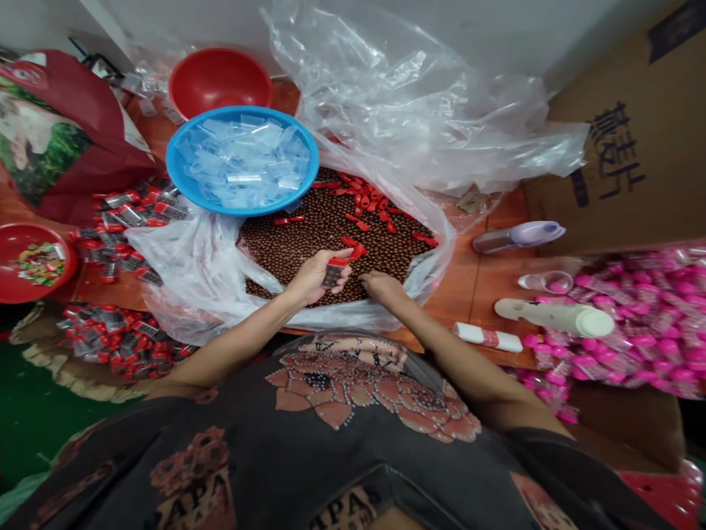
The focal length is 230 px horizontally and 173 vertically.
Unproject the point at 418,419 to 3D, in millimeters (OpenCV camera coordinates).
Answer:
(45, 147, 178)

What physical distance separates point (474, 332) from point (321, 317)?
0.378 meters

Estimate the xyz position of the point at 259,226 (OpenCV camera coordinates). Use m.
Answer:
(-0.244, -0.130, 0.562)

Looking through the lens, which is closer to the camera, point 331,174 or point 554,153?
point 554,153

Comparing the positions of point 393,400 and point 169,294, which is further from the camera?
point 169,294

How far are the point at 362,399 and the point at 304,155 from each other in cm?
56.6

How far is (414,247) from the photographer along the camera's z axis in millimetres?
601

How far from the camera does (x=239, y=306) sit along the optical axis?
486mm

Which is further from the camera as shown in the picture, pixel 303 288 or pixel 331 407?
pixel 303 288

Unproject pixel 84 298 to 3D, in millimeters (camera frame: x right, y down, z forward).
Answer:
(-728, 121, 498)

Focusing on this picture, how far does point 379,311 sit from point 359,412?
1.227ft

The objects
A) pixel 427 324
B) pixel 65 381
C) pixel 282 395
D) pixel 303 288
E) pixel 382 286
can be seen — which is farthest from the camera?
pixel 65 381

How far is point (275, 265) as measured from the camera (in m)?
0.559

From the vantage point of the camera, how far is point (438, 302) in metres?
0.627

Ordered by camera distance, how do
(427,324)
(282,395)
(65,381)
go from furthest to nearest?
(65,381)
(427,324)
(282,395)

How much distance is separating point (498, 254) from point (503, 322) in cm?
22.5

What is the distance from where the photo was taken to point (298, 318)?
0.496 metres

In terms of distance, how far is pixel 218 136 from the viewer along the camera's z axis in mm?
461

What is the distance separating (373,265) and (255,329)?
1.171ft

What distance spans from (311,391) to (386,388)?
64 mm

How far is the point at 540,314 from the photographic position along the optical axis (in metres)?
0.554

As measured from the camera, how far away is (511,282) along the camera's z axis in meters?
0.694

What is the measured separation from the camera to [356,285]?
1.861 feet
